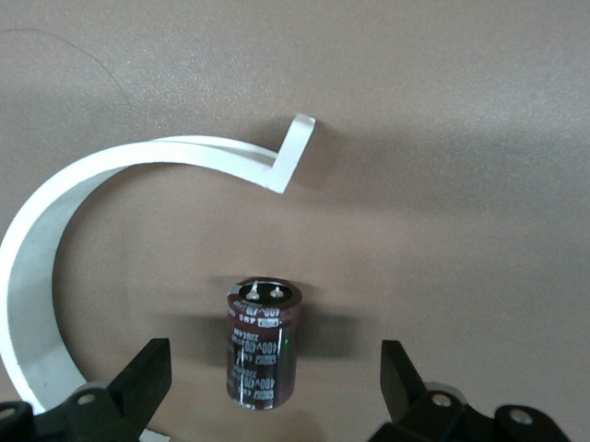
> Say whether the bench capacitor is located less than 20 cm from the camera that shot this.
yes
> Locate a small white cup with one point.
I don't see a small white cup.
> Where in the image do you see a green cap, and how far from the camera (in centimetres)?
I can't spot any green cap.
